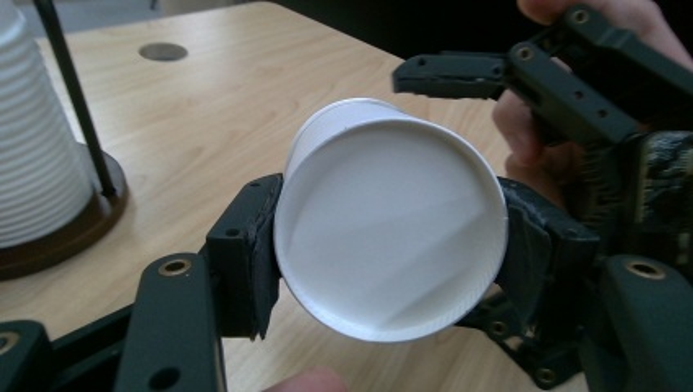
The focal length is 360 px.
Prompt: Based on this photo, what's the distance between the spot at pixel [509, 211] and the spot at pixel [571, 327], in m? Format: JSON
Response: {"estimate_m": 0.030}

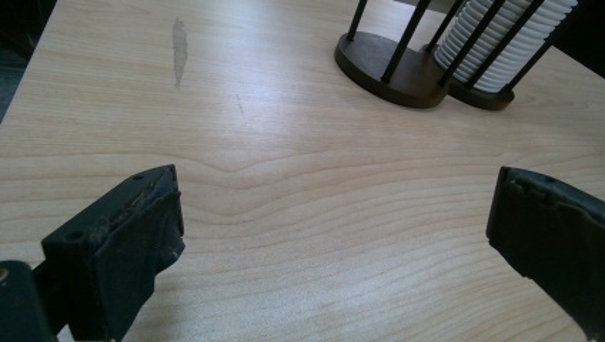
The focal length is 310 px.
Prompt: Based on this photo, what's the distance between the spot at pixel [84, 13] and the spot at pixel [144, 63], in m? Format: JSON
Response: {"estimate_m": 0.064}

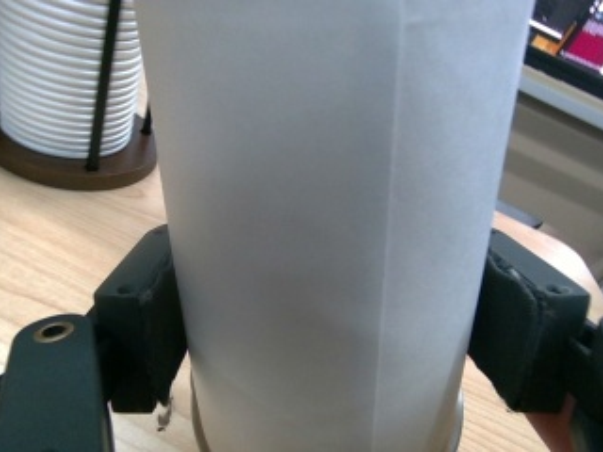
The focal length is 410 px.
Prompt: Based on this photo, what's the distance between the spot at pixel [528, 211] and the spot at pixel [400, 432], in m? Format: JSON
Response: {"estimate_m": 1.722}

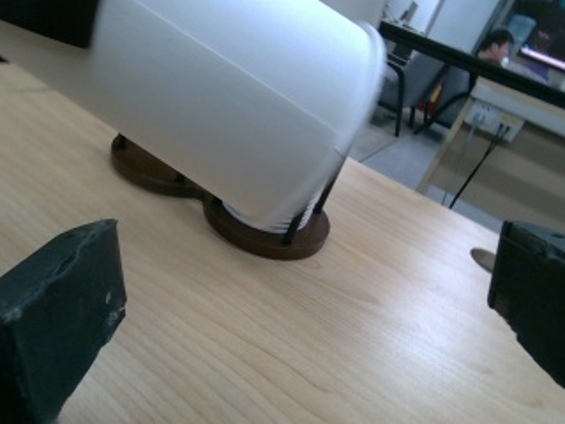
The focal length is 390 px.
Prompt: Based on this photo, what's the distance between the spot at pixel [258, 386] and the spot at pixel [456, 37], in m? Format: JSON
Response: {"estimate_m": 4.645}

